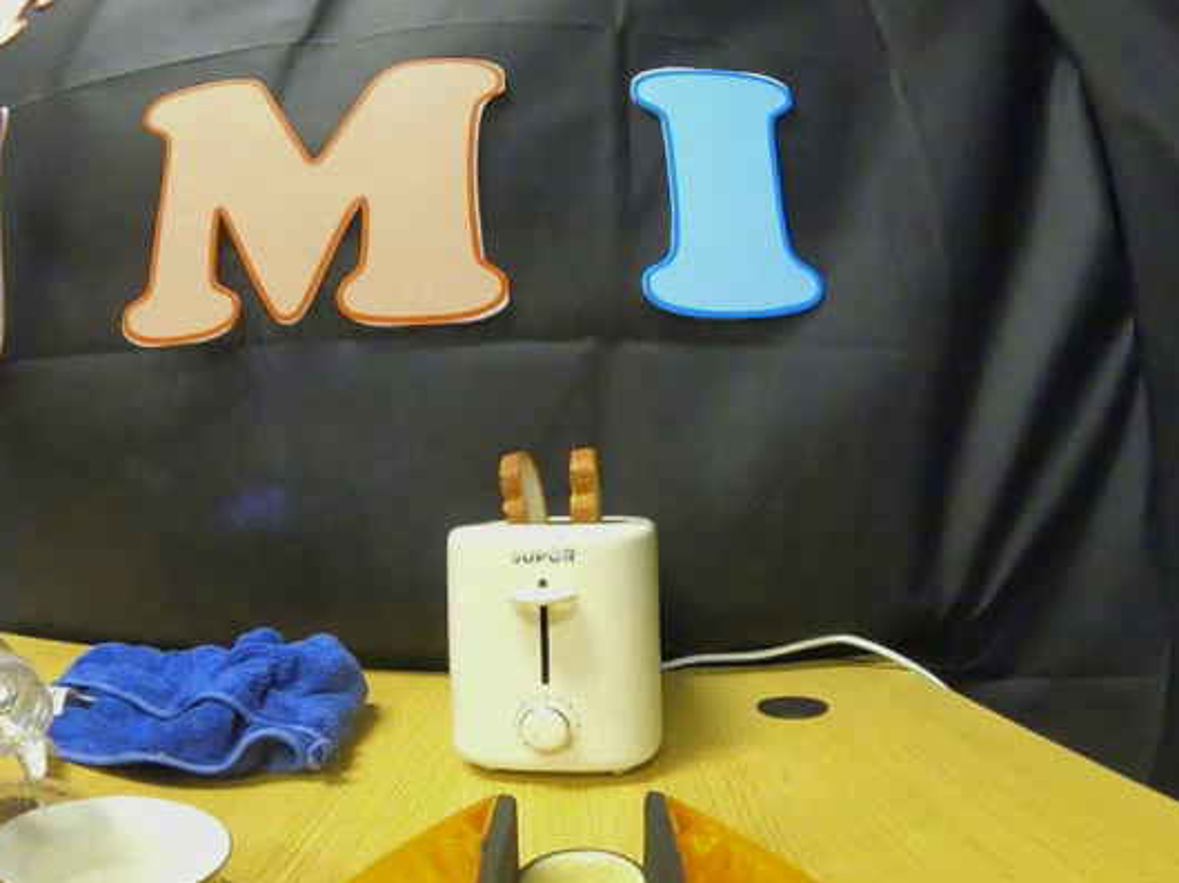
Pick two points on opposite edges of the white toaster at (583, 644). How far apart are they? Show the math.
Physical span ~ 13.0 cm
Edges: (450, 650), (659, 642)
Span in the image = sqrt((659 - 450)**2 + (650 - 642)**2) = 209 px
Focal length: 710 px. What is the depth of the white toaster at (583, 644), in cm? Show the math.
Depth = focal length * physical span / span in the image = 710 * 13.0 / 209 = 44.2 cm
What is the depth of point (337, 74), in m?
0.623
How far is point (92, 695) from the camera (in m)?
0.454
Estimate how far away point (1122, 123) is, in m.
0.529
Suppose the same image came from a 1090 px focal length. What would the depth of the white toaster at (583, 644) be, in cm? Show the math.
Depth = focal length * physical span / span in the image = 1090 * 13.0 / 209 = 67.8 cm
